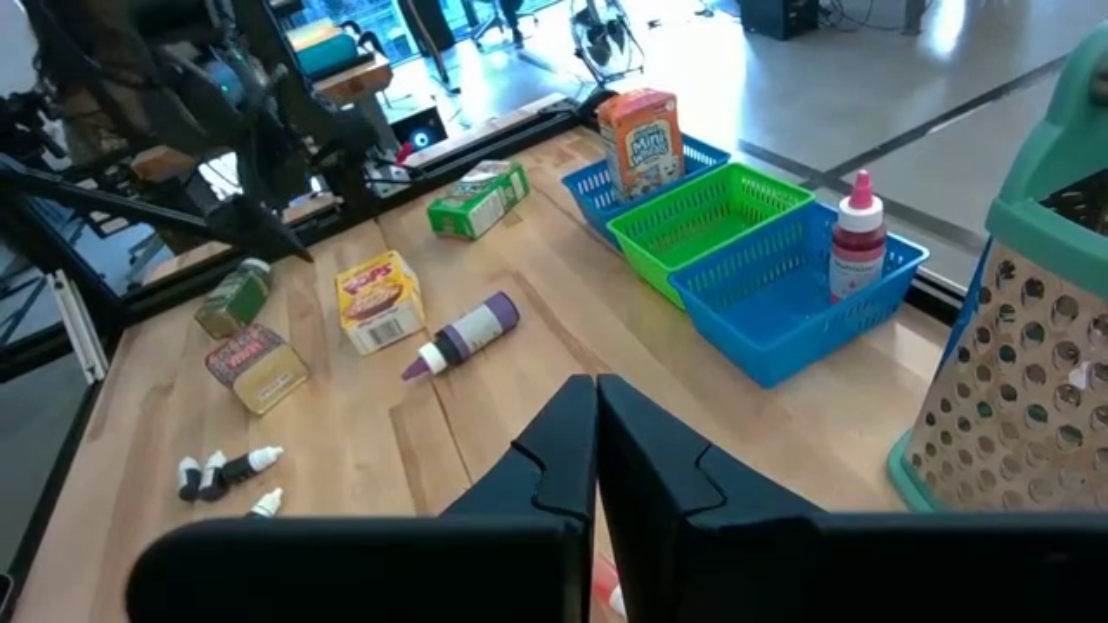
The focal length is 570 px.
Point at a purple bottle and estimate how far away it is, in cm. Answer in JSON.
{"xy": [490, 319], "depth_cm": 51.6}
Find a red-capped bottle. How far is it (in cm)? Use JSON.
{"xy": [859, 231], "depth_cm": 38.3}
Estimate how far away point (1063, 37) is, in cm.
239.6
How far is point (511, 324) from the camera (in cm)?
52.7
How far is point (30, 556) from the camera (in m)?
0.474
